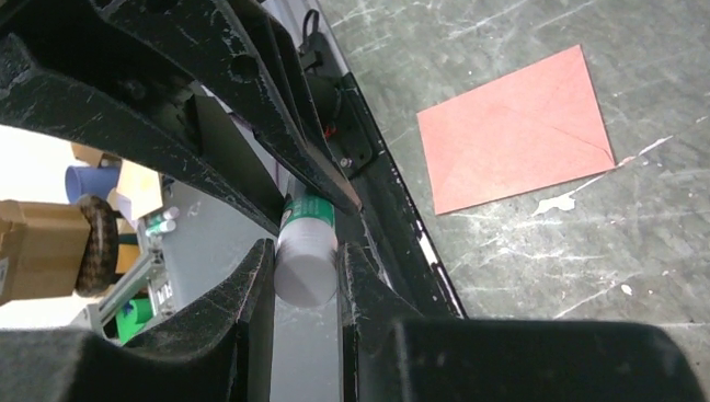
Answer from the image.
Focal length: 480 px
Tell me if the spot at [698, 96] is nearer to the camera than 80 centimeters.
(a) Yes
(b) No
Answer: (a) Yes
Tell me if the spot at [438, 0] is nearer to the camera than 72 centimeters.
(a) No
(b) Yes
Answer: (b) Yes
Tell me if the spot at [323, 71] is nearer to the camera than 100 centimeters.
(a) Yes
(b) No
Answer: (a) Yes
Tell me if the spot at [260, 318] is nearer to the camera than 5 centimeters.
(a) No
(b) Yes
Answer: (a) No
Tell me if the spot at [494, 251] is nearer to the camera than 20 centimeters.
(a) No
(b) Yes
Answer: (a) No
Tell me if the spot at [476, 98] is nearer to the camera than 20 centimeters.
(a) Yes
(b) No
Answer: (b) No
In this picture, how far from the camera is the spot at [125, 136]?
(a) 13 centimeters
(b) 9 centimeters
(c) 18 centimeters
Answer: (a) 13 centimeters
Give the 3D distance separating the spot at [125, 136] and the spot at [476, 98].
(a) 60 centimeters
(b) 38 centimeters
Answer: (b) 38 centimeters
